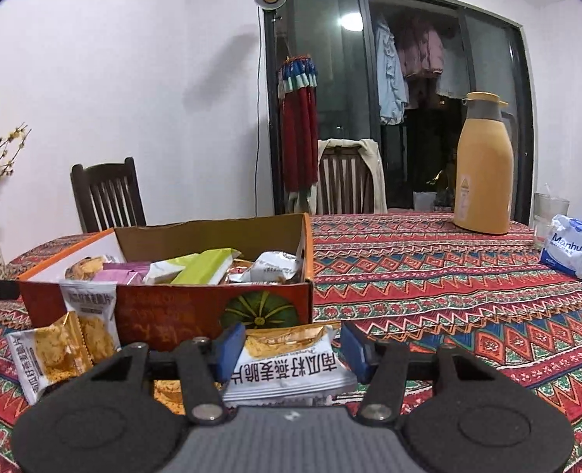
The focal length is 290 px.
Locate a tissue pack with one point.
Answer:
[575,251]

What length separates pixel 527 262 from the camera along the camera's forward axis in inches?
14.05

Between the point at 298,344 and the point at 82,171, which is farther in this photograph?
the point at 82,171

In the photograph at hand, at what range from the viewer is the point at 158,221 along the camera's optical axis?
148.3 cm

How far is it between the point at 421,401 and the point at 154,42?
6.197ft

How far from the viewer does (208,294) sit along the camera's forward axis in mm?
194

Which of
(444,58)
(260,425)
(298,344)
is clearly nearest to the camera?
(260,425)

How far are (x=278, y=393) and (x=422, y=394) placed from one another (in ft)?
0.385

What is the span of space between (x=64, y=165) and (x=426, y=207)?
3.712 metres

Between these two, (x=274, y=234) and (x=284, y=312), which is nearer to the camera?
(x=284, y=312)

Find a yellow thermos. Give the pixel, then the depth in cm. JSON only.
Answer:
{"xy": [484, 165], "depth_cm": 48.4}

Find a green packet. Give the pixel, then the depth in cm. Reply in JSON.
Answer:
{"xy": [203, 268], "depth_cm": 27.7}

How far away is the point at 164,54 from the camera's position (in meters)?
1.402

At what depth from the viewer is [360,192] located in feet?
5.376

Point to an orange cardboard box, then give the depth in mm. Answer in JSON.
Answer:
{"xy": [168, 309], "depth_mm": 199}

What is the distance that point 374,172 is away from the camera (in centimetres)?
158.4

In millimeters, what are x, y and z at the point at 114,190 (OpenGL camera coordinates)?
(-737, 206, -1034)

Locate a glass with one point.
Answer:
(548, 216)

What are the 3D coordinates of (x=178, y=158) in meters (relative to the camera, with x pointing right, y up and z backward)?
(-0.732, 0.517, -1.735)

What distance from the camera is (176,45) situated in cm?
153.7

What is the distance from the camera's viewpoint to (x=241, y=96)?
5.878 feet

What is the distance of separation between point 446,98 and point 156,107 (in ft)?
10.395
